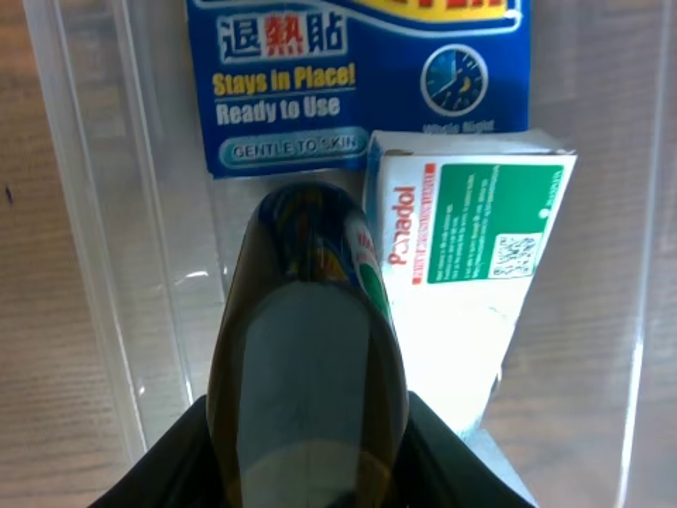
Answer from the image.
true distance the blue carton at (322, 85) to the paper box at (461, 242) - 6.1 cm
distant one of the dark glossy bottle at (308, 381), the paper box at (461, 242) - the paper box
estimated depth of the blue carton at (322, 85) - 13.5 cm
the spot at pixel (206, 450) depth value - 7.4 cm
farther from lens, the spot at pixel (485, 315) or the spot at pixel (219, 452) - the spot at pixel (485, 315)
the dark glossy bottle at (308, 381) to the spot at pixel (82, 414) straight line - 16.1 cm
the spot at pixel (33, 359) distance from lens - 17.2 cm
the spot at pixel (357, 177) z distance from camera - 14.3 cm
